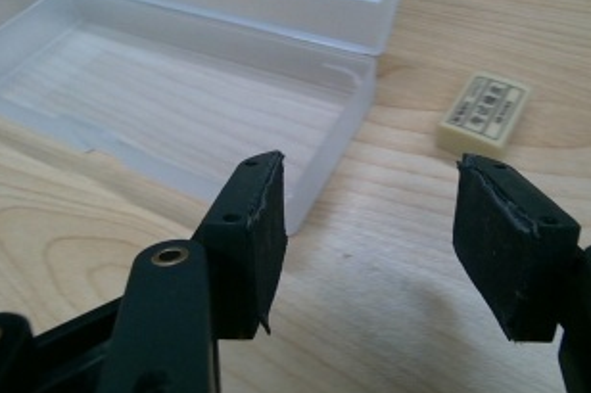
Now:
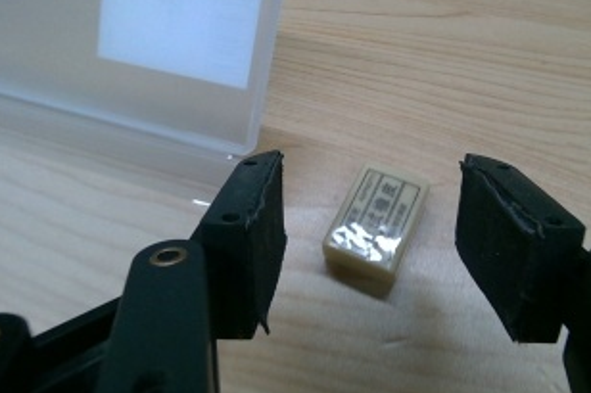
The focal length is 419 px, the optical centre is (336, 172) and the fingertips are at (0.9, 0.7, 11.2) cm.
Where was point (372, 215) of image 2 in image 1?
[481, 107]
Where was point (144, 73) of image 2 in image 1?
out of view
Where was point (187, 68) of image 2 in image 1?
out of view
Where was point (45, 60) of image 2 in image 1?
out of view
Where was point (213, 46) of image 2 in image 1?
out of view
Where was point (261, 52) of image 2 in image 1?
out of view
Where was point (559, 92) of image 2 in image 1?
out of view
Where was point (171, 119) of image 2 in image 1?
[314, 29]
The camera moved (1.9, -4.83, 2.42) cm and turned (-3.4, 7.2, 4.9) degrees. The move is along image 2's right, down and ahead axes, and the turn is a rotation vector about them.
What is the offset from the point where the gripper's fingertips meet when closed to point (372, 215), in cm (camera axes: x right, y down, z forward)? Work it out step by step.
Match in image 1: (481, 107)
Lens distortion: small
Without the rotation = (481, 107) rotated by (3.4, -7.2, -4.9) degrees = (419, 74)
Parallax in y = 74 - 215 = -141 px
Pixels from centre = 74 - 172 = -98 px
Depth = (focal length * move down - pixels from centre * move ahead) / parallax = (419 * (-4.83) - (-98) * 2.42) / (-141) = (-2023.77 - (-237.16)) / (-141) = -1786.61 / (-141) = 12.7 cm
Right of the camera = (x - centre x) * depth / focal length = (372 - 336) * 12.7 / 419 = 1.1 cm
Down from the camera = (y - centre y) * depth / focal length = (215 - 172) * 12.7 / 419 = 1.3 cm
From the fingertips = (right, down, depth) - fingertips = (1.1, 1.3, 12.7) - (0.9, 0.7, 11.2) = (0.2, 0.6, 1.5) cm
Between the fingers? maybe
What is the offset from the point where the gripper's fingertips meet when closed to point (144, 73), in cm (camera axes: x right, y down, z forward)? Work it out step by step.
Match in image 1: out of view, so can't triangulate
Depth ~ 13.8 cm
Right of the camera = (x - centre x) * depth / focal length = (144 - 336) * 13.8 / 419 = -6.3 cm
Down from the camera = (y - centre y) * depth / focal length = (73 - 172) * 13.8 / 419 = -3.3 cm
From the fingertips = (right, down, depth) - fingertips = (-6.3, -3.3, 13.8) - (0.9, 0.7, 11.2) = (-7.2, -4.0, 2.6) cm
Between the fingers? no
